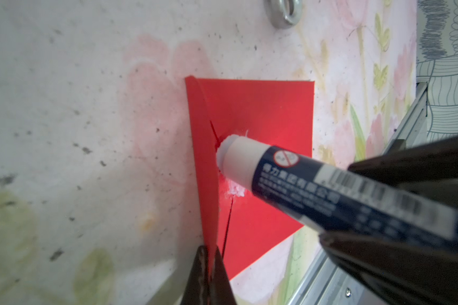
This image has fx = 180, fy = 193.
In this picture, the red envelope is left of the gripper or right?
=> Right.
Left or right: where is the glue stick relative to the jaws?
=> Right.
